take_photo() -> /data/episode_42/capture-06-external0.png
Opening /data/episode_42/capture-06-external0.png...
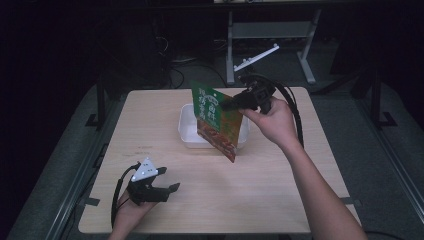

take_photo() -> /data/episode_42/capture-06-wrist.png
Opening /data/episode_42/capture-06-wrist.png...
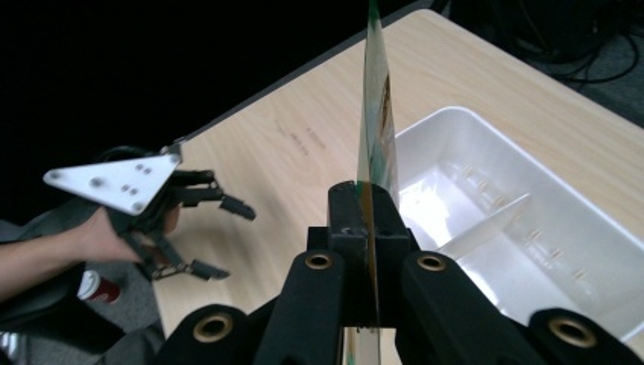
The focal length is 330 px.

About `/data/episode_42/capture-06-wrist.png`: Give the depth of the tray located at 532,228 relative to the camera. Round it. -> Approximately 34 centimetres.
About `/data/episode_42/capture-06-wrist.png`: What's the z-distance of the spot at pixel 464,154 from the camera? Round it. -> The depth is 38 centimetres.
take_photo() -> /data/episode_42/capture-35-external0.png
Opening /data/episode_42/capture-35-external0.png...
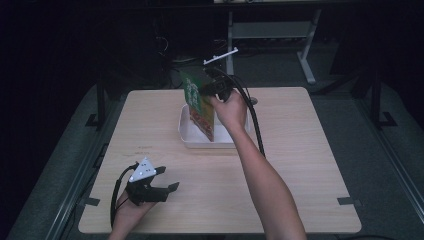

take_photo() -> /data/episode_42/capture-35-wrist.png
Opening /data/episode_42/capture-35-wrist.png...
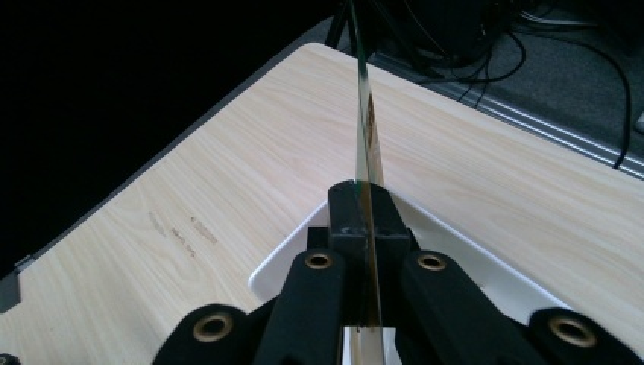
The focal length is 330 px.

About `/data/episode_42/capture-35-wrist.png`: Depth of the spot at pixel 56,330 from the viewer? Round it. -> That's 34 centimetres.
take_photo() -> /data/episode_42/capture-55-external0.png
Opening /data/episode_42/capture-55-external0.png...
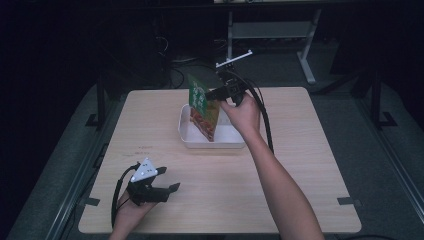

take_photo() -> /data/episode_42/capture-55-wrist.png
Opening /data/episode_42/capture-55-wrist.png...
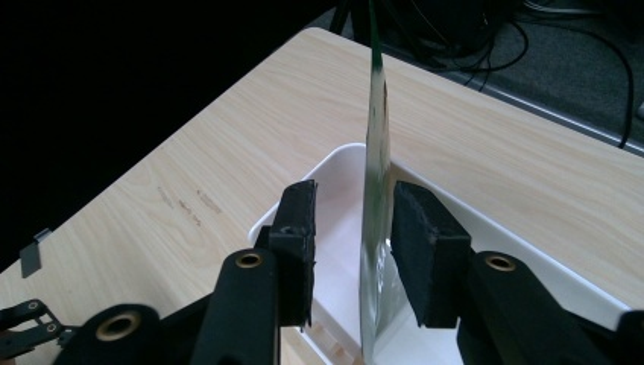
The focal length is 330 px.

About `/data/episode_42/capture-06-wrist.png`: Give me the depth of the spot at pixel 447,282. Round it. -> Somewhere near 6 centimetres.
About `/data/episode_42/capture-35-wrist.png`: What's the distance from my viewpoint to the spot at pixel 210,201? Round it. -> About 39 centimetres.
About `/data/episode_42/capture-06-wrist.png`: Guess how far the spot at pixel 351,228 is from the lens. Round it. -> About 8 centimetres from the camera.
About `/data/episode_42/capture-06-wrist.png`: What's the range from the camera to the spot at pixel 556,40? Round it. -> The spot at pixel 556,40 sits about 120 centimetres away.
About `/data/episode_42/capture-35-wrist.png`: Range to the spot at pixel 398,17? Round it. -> 127 centimetres, roughly.
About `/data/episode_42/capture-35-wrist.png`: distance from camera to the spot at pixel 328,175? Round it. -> The camera is 37 centimetres from the spot at pixel 328,175.
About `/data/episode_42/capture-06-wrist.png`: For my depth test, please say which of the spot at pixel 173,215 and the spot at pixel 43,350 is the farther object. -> The more distant is the spot at pixel 43,350.
